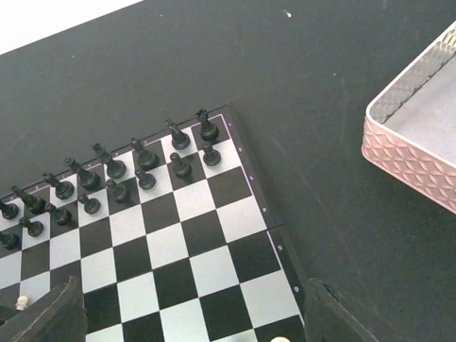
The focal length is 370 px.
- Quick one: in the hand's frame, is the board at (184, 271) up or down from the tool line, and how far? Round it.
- down: 0.12 metres
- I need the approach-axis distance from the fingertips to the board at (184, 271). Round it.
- 0.15 metres
